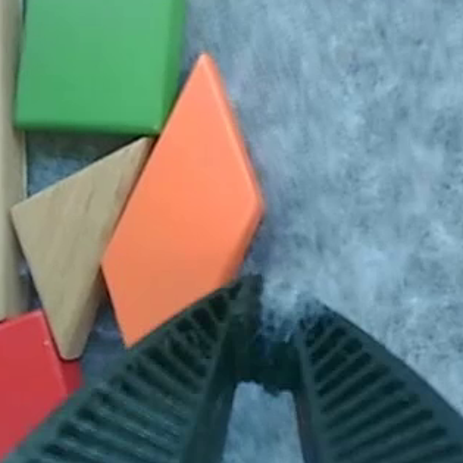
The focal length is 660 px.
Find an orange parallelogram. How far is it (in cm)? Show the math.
Position in the image: (194, 210)
Edge pixels: (137, 184), (250, 239)
Span in pixels = √((250 - 137)² + (239 - 184)²) = 126 px
True span ≈ 2.6 cm
Depth = focal length × true span / span in pixels = 660 × 2.6 / 126 = 13.6 cm
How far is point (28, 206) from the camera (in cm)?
14.2
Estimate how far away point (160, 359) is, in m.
0.101
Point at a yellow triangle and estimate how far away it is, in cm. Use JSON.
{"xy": [63, 225], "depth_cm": 14.0}
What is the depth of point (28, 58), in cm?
14.6
